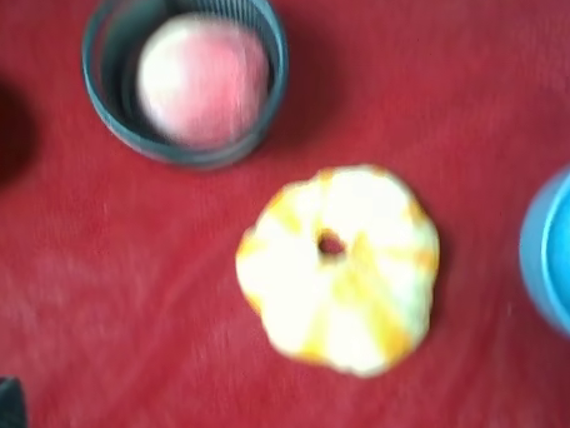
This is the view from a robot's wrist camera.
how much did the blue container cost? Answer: can't tell its price from the photo.
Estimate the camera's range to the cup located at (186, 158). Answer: Close to 13.8 in.
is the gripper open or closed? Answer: can't tell, not enough of it is visible
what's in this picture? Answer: a blurry view of a red surface with a white and orange pumpkin-like object, a dark cup holding a pink and pale round thing, and part of a blue container at the right edge.
